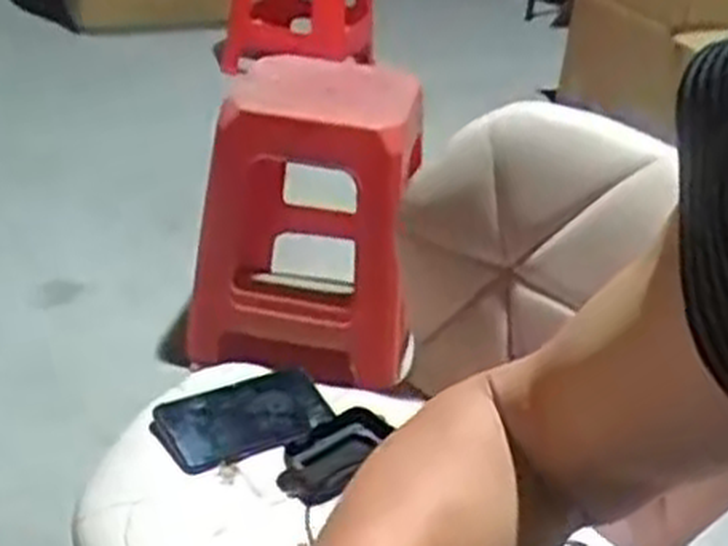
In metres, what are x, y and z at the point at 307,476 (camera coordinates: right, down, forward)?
(-0.049, 0.175, 0.886)

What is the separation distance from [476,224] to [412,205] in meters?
0.068

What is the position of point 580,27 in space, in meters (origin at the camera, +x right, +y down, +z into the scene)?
(0.486, -0.551, 2.335)

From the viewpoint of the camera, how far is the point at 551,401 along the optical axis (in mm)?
393

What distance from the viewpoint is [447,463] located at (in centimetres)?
41.2

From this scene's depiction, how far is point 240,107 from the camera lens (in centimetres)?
146.2

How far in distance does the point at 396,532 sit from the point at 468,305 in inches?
23.46

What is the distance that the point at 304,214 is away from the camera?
1.749m

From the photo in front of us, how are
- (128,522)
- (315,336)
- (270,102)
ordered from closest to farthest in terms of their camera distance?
(128,522) < (270,102) < (315,336)

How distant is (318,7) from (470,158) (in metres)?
1.610

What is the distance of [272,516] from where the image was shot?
837 millimetres

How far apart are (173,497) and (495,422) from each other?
47.4cm

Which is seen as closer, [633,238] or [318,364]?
[633,238]

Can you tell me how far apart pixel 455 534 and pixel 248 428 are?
55.3 centimetres

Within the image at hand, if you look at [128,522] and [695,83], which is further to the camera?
[128,522]

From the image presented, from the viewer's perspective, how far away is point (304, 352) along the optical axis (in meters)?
1.701

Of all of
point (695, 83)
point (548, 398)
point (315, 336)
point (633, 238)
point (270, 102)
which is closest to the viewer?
point (695, 83)

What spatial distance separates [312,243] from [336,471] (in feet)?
3.139

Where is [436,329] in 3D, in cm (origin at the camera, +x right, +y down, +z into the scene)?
(7.0, 5.4, 99.2)

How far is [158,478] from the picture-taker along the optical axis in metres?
0.855

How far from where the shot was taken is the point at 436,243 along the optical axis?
0.926 metres

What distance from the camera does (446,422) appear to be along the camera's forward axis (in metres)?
0.435

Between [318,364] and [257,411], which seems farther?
[318,364]
